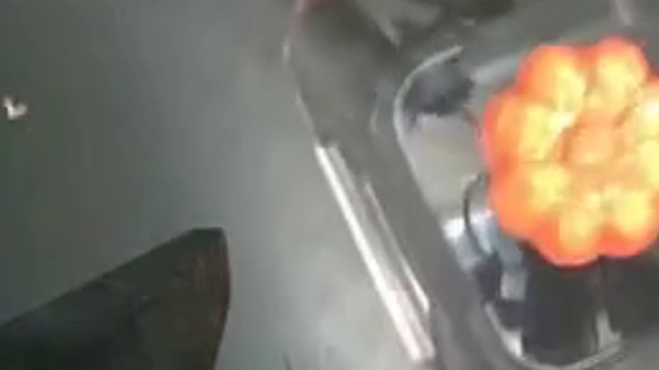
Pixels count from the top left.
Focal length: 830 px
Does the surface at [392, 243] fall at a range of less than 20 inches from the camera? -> yes
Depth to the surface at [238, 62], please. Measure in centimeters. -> approximately 37.8 centimeters
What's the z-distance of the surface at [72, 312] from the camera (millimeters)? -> approximately 86 millimeters
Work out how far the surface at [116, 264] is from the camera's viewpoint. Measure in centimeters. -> approximately 38.2 centimeters
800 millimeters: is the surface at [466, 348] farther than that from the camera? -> no
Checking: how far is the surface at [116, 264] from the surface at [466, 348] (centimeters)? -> approximately 15.5 centimeters
